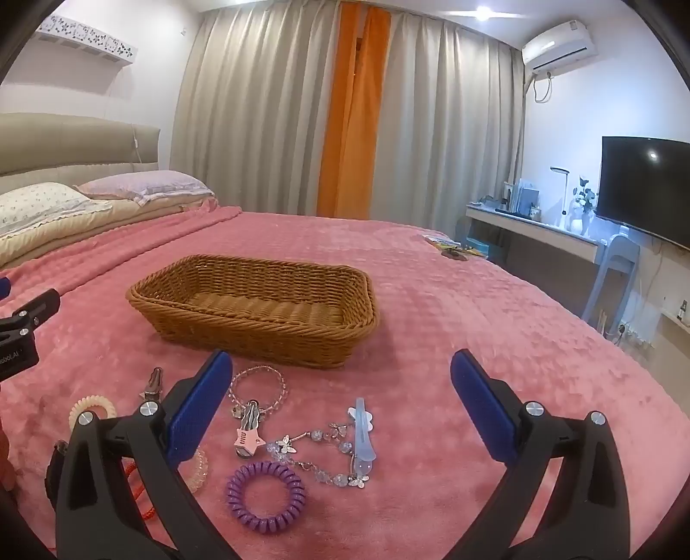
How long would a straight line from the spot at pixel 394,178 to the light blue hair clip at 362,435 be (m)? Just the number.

2.083

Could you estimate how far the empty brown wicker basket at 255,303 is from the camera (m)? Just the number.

0.369

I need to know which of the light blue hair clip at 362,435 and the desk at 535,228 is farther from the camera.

desk

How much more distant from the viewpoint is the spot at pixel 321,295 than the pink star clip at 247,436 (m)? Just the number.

0.231

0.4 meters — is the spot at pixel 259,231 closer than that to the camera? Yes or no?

no

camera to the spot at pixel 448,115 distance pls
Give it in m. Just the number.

1.794

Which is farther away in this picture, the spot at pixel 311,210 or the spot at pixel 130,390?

spot at pixel 311,210

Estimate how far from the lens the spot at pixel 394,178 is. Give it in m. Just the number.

2.000

